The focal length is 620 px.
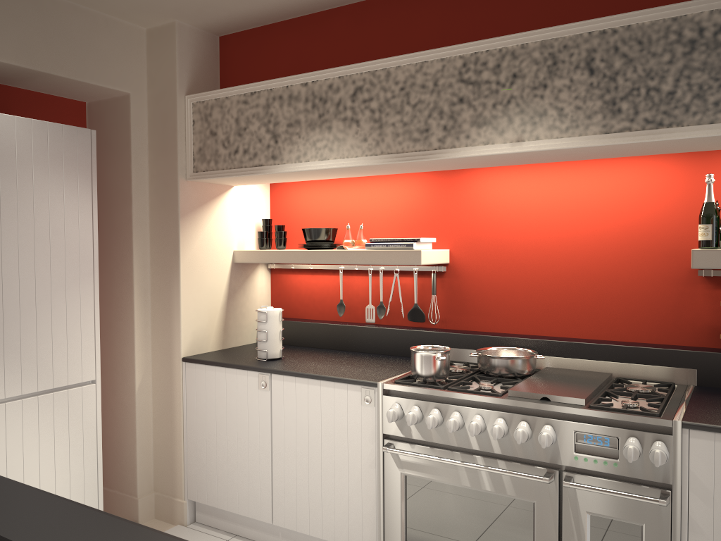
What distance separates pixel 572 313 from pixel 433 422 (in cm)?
106

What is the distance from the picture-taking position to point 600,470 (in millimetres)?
2476

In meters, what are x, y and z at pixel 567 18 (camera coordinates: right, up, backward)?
(0.94, 1.13, -2.83)

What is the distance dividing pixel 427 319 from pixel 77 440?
202cm

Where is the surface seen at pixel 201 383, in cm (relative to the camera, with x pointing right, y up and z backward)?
(-94, -68, -366)

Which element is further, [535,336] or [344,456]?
[535,336]

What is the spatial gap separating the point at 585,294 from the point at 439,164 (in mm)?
1053

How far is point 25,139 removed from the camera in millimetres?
2880

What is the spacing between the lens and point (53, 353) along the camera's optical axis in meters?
3.01

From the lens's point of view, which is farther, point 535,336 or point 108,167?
point 108,167

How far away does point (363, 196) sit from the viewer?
399 centimetres

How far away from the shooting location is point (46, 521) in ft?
4.78

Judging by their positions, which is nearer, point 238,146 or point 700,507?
point 700,507

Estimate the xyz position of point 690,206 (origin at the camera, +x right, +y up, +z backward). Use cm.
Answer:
(160, 29, -302)

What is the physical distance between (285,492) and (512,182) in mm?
2099

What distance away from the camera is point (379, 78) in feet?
9.98

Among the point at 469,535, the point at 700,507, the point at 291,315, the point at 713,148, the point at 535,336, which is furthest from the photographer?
the point at 291,315

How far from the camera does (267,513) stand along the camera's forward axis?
11.2ft

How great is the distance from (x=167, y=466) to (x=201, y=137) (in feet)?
6.59

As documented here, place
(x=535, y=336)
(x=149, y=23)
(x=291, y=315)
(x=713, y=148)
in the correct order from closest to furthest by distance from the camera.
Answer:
(x=713, y=148)
(x=535, y=336)
(x=149, y=23)
(x=291, y=315)

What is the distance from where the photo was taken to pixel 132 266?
12.4ft

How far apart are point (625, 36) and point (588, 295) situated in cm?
135

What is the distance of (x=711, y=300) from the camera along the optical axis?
299 cm
